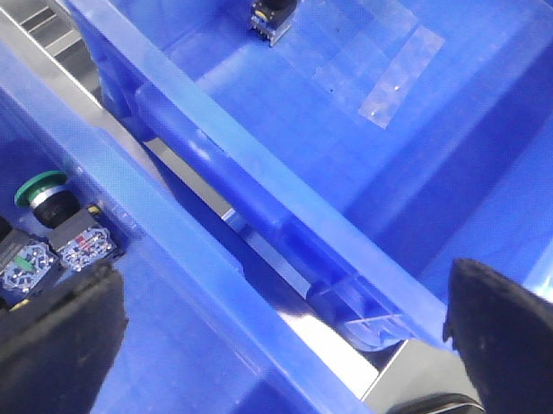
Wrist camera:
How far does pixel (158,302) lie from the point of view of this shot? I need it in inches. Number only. 13.7
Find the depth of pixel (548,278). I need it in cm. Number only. 20.9
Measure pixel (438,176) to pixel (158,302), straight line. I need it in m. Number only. 0.273
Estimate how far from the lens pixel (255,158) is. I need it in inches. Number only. 8.8
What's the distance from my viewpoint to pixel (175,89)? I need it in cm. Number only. 23.3
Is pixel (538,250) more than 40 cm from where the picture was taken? no
